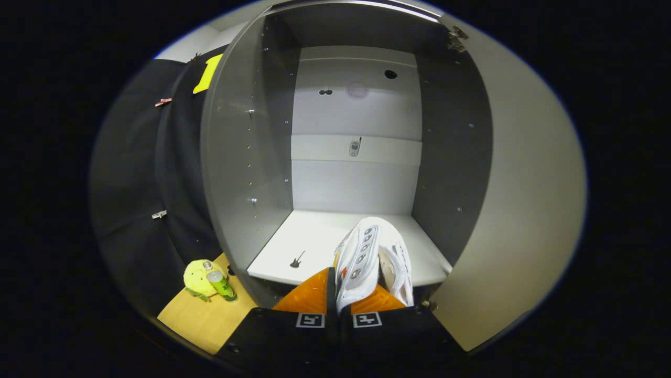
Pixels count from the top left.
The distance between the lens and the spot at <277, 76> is 26.6 cm.
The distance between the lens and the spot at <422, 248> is 31.5 cm.
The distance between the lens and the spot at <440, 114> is 30.2 cm.
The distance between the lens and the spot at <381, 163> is 44.2 cm.
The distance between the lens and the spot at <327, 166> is 45.1 cm.
